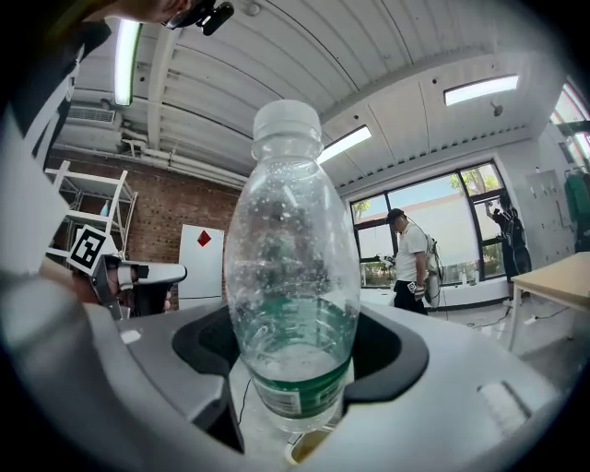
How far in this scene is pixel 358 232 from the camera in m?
3.199

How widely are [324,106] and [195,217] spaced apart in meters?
2.433

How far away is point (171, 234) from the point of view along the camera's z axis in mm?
1637

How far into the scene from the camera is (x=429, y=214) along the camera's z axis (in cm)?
214.1

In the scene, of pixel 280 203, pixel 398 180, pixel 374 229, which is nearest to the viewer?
pixel 280 203

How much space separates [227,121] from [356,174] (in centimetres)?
256.8

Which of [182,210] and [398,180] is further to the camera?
[398,180]

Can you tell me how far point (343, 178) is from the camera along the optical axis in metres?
2.909

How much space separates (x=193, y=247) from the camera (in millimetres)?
1368

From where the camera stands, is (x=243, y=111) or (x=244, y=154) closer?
(x=243, y=111)

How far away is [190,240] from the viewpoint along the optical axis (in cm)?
135.6

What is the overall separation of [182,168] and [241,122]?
1119 mm

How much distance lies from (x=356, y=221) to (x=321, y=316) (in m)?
3.513

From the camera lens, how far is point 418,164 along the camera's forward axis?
202.2cm

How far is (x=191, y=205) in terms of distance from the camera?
1899mm

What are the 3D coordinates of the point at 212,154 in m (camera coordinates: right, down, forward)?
(-1.476, -1.328, 1.932)

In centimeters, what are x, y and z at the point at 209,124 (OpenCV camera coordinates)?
(-121.5, -145.8, 139.1)

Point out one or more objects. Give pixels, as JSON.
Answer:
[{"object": "clear plastic bottle", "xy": [290, 267]}]
